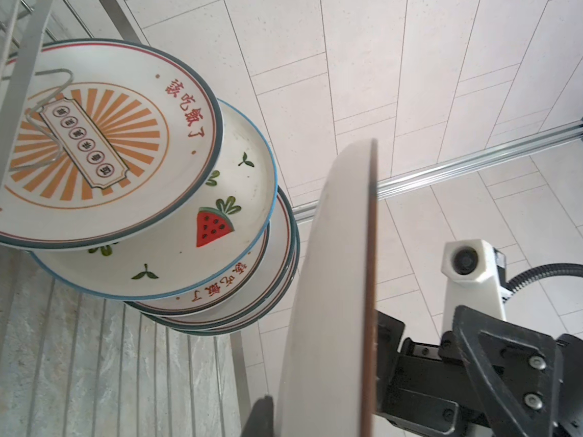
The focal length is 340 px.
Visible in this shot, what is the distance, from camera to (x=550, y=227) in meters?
0.799

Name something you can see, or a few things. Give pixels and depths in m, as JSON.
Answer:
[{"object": "watermelon plate", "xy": [214, 227], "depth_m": 0.280}, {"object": "sunburst plate", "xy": [80, 143], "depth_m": 0.237}]

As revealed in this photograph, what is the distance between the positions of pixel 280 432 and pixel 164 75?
0.911ft

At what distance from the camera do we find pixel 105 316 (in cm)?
34.5

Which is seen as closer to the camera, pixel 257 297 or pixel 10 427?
pixel 10 427

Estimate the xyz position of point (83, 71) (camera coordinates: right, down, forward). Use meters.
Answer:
(-0.164, -0.108, 0.268)

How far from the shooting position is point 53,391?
0.264 metres

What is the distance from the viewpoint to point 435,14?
1.810ft

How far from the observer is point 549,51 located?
65.7 cm

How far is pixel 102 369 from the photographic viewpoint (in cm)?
32.3

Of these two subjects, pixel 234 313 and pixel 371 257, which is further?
pixel 234 313

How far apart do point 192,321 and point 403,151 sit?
0.661 meters

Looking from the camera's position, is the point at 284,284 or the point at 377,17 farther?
the point at 377,17

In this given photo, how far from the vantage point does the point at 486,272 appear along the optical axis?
25.8cm

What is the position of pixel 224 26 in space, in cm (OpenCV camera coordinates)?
(-9.9, -26.2, 49.9)

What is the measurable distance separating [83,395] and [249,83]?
0.475 metres

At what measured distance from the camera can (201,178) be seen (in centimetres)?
22.3

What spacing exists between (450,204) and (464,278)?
664mm
